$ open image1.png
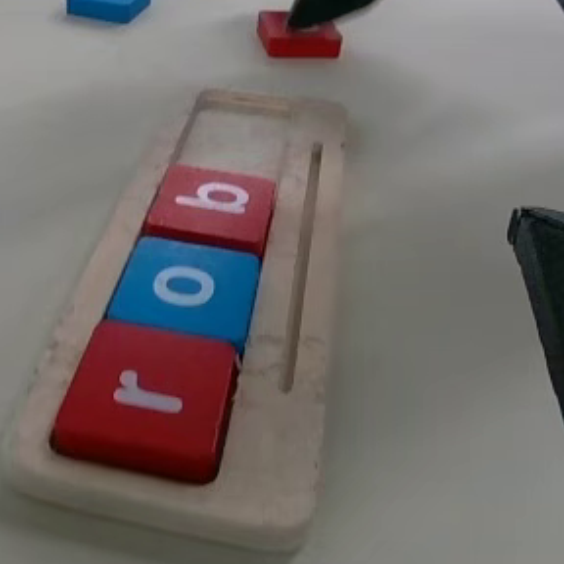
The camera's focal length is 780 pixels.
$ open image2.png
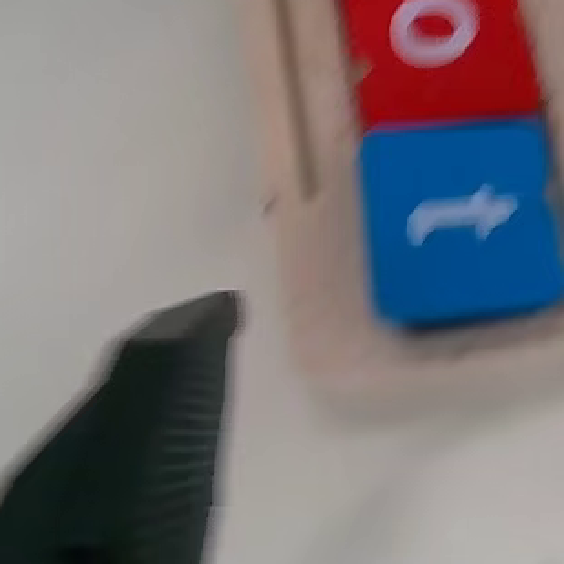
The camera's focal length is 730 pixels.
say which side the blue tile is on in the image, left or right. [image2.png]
right

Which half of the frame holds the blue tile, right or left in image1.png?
left

